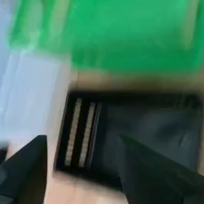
Is it pixel (37, 196) or pixel (202, 164) that's farther from the camera? Answer in JSON.
Answer: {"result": "pixel (202, 164)"}
Is it pixel (9, 155) or pixel (30, 44) that's farther from the camera? Answer in JSON.
Answer: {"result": "pixel (9, 155)"}
Is it pixel (48, 11) or pixel (20, 153) that's farther from the camera? Answer in JSON.
Answer: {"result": "pixel (48, 11)"}
Q: distance between pixel (202, 164) and pixel (37, 196) in cm? Answer in JSON.
Answer: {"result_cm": 22.4}
What's the depth to pixel (51, 29) in cm? Answer in JSON.
Answer: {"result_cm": 23.2}
